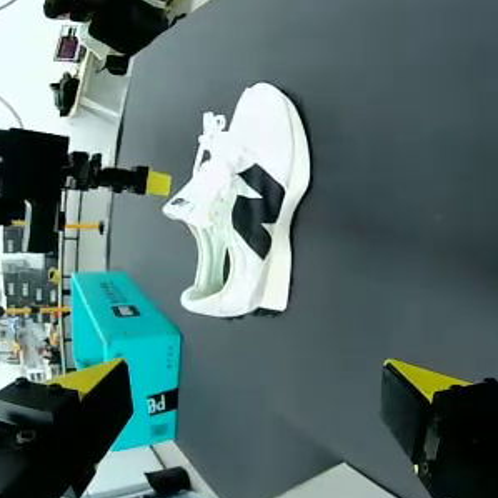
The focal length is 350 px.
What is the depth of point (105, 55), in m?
2.031
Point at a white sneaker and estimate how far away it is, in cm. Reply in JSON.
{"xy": [239, 200], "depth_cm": 38.2}
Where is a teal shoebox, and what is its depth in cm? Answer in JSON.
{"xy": [117, 323], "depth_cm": 63.6}
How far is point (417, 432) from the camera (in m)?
0.072
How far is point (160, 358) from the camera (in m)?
0.635
